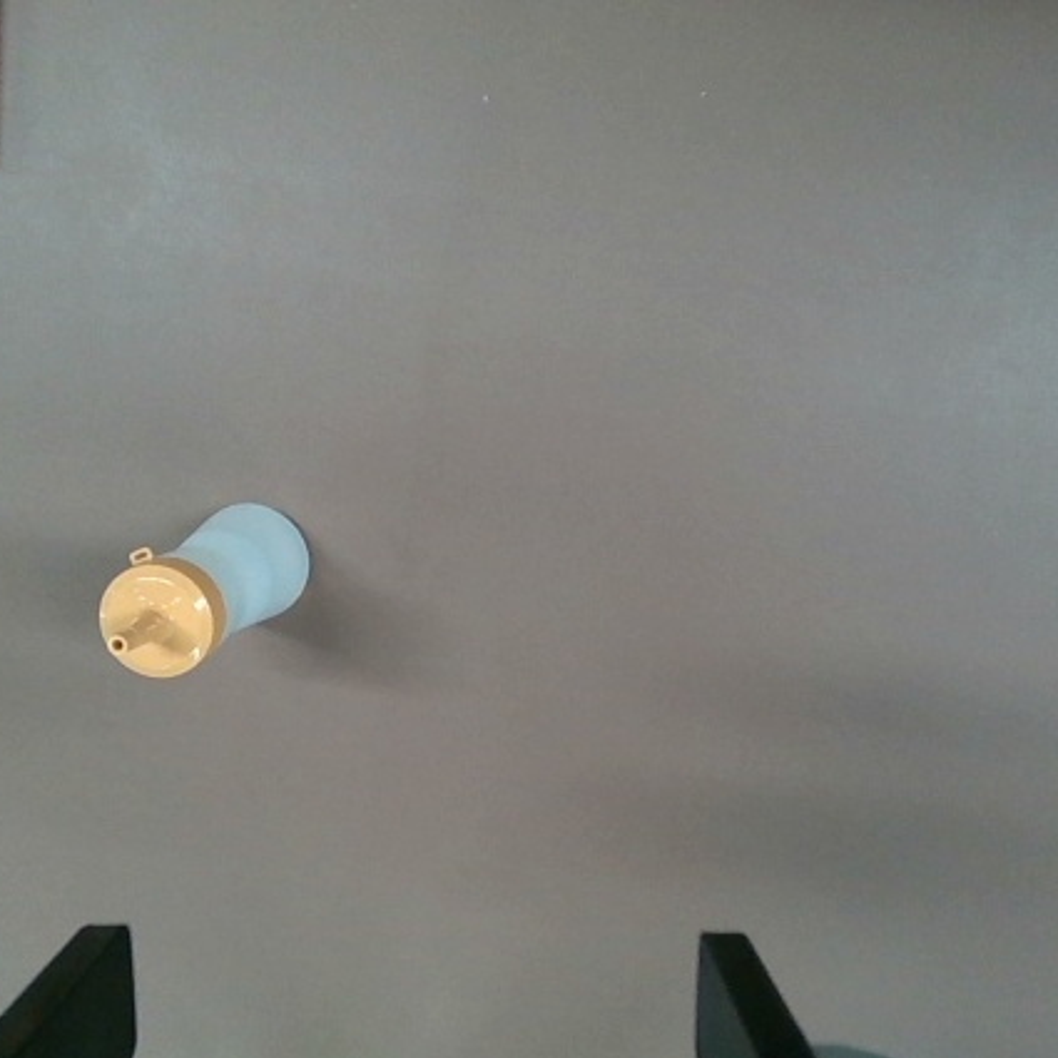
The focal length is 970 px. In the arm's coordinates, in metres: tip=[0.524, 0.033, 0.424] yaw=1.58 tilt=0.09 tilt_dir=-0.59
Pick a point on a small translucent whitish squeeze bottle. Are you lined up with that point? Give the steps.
Small translucent whitish squeeze bottle: at (240, 571)
Going straight down, the gripper lands at: (496, 566)
Offset right in the picture ≈ -0.126 m
Offset up in the picture ≈ 0.014 m
Picture right, in the arm's axes = (cos(yaw), sin(yaw)) = (cos(1.58), sin(1.58)) = (-0.009, 1.000)
Picture up, in the arm's axes = (-sin(yaw), cos(yaw)) = (-1.000, -0.009)
Move = offset right * picture right + offset up * picture up = -0.126 * (-0.009, 1.000) + 0.014 * (-1.000, -0.009) = (-0.013, -0.126) m
Target = tip + move = (0.524, 0.033) + (-0.013, -0.126) = (0.511, -0.093) m
Length of the move = sqrt((-0.013)^2 + (-0.126)^2) = 0.127 m
Lined up (within 0.02 m)? 0.127 >= 0.02, so no
